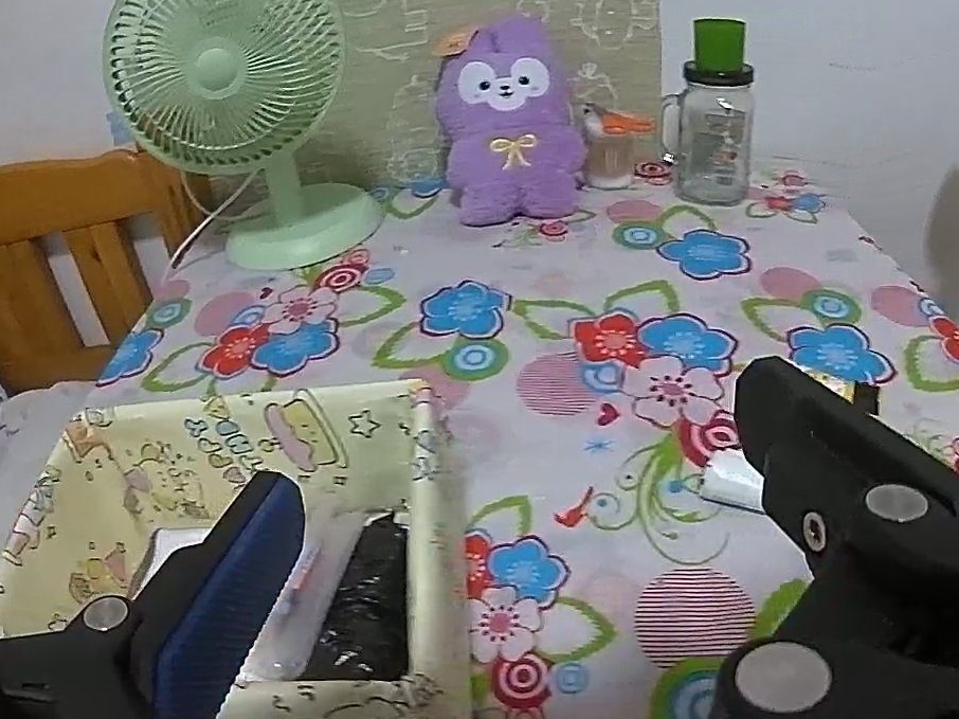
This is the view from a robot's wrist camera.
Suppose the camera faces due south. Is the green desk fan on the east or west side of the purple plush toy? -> East.
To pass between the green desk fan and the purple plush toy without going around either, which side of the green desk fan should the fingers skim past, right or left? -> Right.
